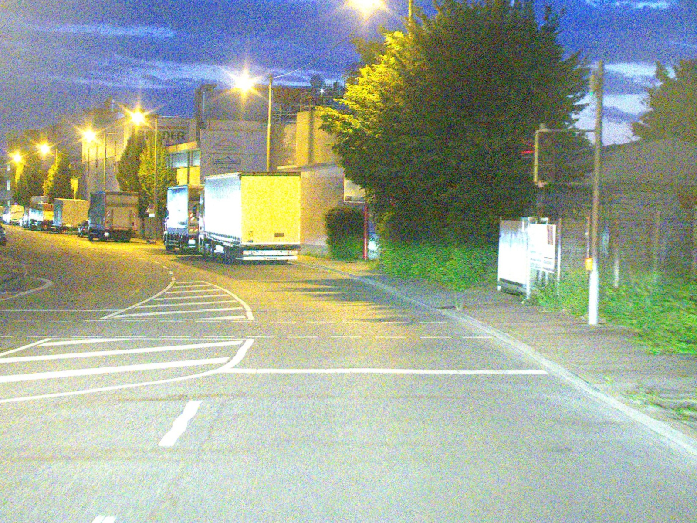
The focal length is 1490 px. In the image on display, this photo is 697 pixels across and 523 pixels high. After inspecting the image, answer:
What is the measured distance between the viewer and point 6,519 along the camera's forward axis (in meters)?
8.33

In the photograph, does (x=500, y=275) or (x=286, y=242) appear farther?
(x=286, y=242)

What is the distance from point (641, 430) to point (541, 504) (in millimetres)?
3898

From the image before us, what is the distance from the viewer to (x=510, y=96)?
38.6 meters

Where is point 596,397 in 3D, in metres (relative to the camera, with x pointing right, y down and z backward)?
(2.53, 1.37, -15.26)

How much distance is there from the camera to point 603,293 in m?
26.6

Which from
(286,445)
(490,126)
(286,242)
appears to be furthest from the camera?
(286,242)

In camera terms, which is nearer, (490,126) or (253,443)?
(253,443)

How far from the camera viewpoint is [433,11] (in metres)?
40.5

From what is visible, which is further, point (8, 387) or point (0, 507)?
point (8, 387)

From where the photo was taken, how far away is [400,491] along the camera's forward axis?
30.7 ft

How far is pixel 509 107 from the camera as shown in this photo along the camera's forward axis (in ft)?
124

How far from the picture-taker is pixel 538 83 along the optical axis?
127ft

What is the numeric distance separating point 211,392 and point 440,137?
26.7 meters

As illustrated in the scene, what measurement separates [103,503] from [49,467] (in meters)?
1.26

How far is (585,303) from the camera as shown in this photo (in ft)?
90.2

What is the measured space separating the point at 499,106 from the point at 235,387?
77.7 feet

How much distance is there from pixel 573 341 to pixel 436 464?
443 inches

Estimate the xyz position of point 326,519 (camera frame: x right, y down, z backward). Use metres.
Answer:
(-0.12, 1.42, -8.28)

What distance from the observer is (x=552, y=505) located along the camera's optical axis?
8.90 m

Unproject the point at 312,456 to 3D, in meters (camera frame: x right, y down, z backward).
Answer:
(-0.26, 1.41, -10.87)

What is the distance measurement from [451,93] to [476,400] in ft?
77.7

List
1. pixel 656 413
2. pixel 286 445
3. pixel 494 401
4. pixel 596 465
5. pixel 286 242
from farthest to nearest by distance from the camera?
pixel 286 242
pixel 494 401
pixel 656 413
pixel 286 445
pixel 596 465
